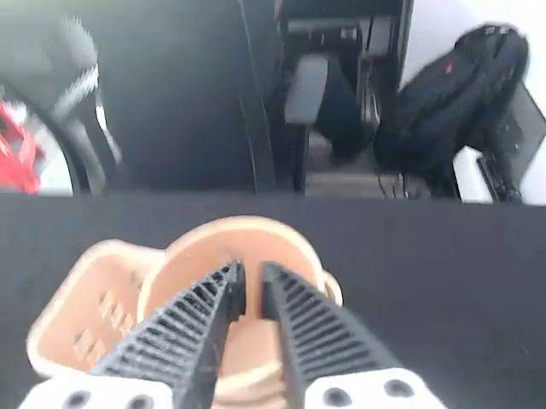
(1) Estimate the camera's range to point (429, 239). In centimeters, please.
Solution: 37.1 centimeters
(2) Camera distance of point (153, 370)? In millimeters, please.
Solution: 84 millimeters
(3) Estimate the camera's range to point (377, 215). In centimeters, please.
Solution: 39.9 centimeters
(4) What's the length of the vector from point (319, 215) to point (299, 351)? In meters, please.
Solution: 0.324 meters
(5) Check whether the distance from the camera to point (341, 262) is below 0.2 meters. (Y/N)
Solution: N
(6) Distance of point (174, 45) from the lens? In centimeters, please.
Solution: 52.3 centimeters
